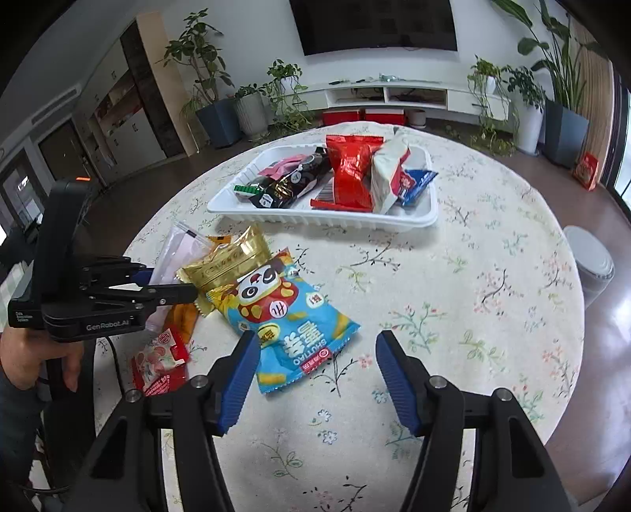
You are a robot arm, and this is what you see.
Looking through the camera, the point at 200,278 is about 200 mm away.
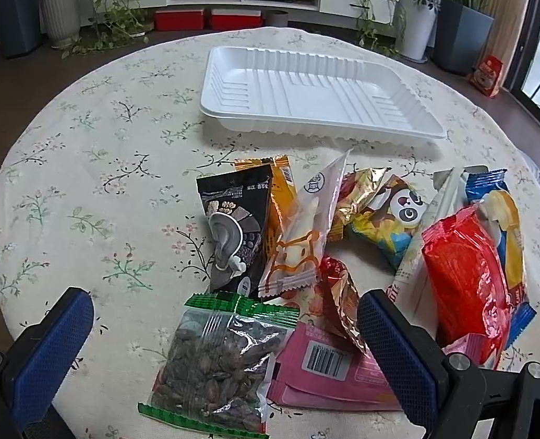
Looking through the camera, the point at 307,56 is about 421 mm away.
